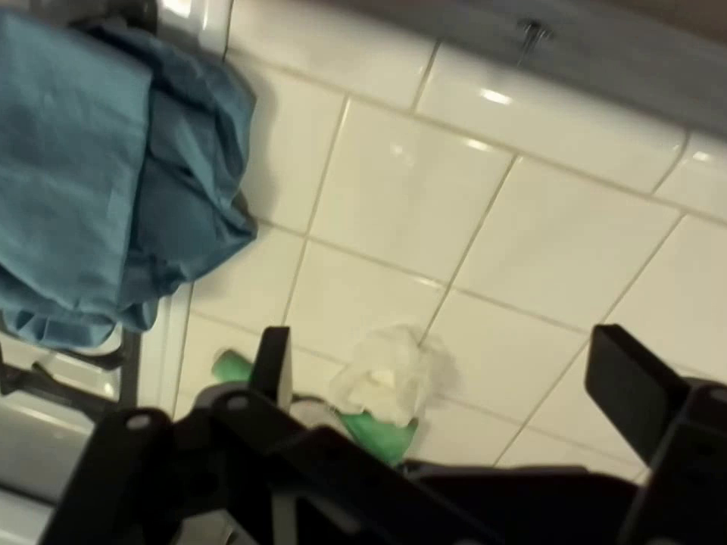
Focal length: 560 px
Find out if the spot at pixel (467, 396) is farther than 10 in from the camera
yes
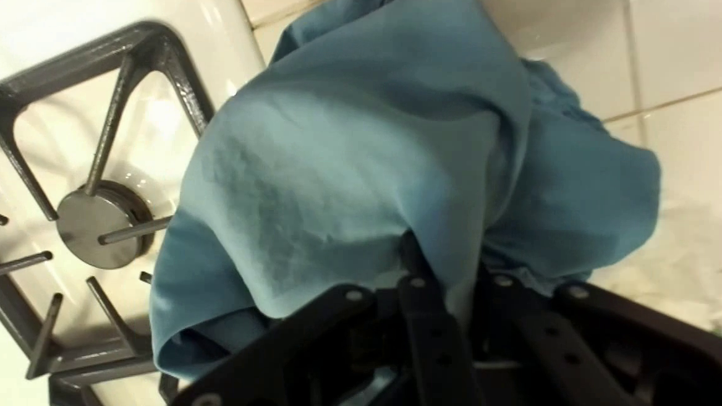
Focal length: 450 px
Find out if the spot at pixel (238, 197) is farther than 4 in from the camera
yes
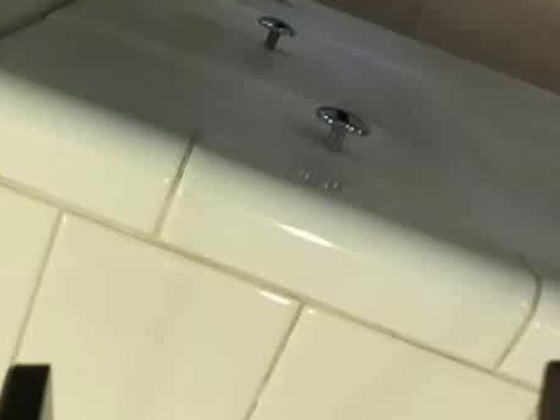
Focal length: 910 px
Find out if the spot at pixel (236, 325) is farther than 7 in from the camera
yes
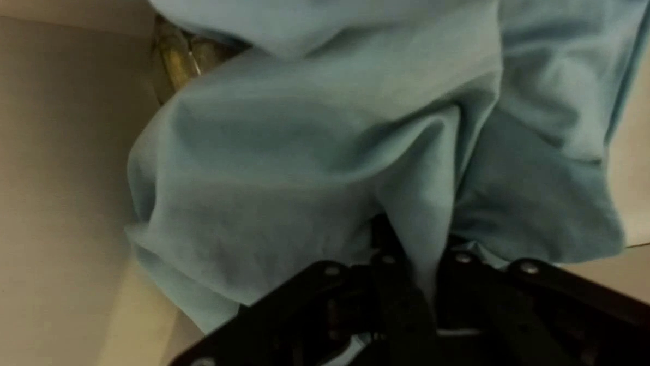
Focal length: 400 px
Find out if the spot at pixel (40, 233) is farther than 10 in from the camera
no
